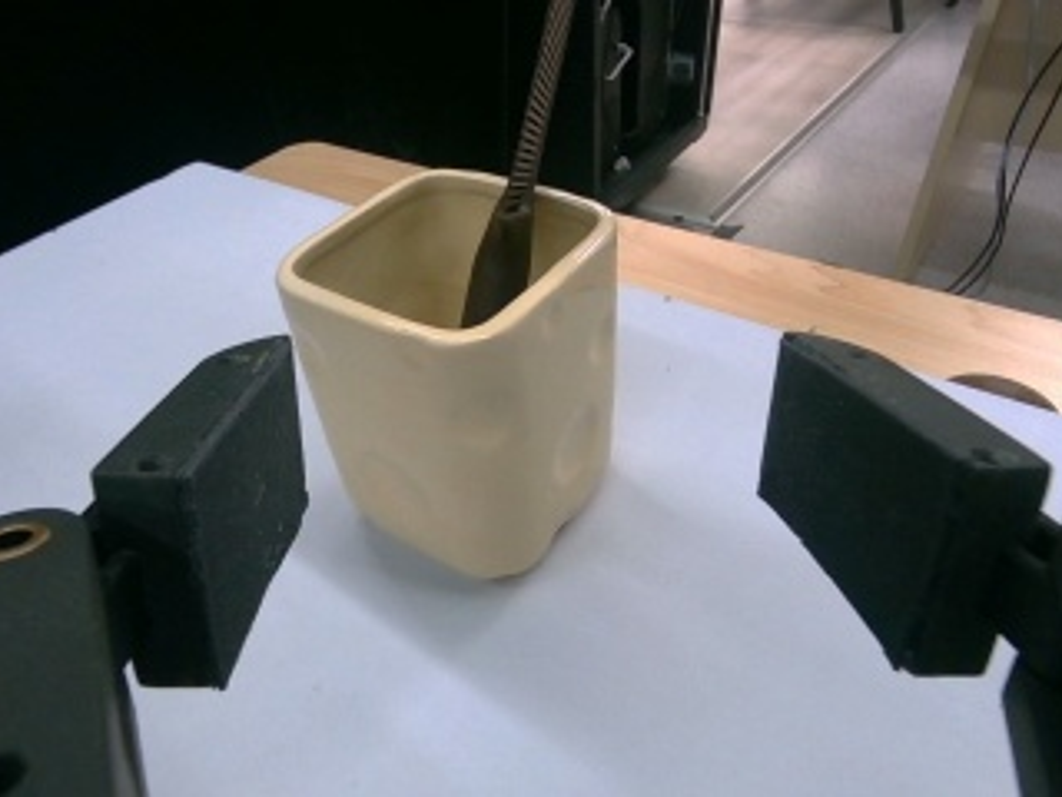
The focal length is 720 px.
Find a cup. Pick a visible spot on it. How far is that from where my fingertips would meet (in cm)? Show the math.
Where the fingertips would meet: pixel (540, 440), depth ≈ 11.2 cm
Cup: pixel (462, 410), depth ≈ 19.2 cm
Forward = object depth - fingertip depth = 19.2 - 11.2 = 8.0 cm
Right of the fingertips ≈ -1.4 cm
Down from the fingertips ≈ -0.3 cm
Total distance = √(forward² + right² + down²) = √(8.0² + (-1.4)² + (-0.3)²) = 8.1 cm
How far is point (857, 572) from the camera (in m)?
0.087
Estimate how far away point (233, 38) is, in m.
1.216
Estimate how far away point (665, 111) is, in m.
1.859
